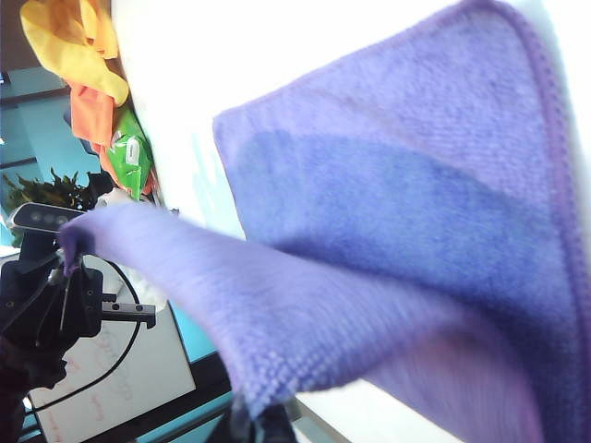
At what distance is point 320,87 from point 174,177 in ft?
1.577

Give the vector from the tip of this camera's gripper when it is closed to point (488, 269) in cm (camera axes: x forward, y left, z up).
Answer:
(3.9, -6.9, 2.2)

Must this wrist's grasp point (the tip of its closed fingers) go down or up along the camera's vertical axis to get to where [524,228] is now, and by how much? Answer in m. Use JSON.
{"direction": "up", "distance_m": 0.035}

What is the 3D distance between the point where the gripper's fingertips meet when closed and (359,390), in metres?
0.189

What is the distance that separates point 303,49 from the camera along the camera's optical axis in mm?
201

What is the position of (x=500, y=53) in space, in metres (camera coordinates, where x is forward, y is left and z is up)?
(0.113, -0.054, 0.045)

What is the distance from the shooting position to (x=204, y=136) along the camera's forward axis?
1.345 feet

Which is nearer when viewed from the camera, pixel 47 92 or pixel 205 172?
pixel 205 172

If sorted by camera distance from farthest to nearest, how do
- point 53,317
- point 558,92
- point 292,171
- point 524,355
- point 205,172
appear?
point 205,172
point 53,317
point 292,171
point 524,355
point 558,92

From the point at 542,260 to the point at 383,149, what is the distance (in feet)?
0.227

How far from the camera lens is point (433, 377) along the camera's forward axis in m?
0.165

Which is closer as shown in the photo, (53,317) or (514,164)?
(514,164)

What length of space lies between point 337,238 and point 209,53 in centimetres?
19.8

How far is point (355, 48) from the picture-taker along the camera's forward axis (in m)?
0.166

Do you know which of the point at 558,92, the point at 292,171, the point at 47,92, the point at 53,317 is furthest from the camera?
the point at 47,92

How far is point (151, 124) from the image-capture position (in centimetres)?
66.2

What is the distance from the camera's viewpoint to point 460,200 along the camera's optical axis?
13.8 cm

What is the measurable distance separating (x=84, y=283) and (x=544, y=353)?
33.3 centimetres

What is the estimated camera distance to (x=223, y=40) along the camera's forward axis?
11.41 inches

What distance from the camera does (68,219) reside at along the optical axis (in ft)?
1.261

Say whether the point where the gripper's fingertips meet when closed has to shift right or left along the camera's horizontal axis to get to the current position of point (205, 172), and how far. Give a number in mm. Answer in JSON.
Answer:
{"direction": "left", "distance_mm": 94}

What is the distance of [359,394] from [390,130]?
0.181 meters

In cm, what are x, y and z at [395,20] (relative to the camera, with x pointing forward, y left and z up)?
(14.3, -3.2, 6.8)

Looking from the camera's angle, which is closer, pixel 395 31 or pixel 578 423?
pixel 578 423

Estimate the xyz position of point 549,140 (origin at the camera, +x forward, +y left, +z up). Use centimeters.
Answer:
(10.8, -6.4, 2.0)

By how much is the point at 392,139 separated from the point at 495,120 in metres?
0.042

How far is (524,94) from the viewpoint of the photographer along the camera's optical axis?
111 millimetres
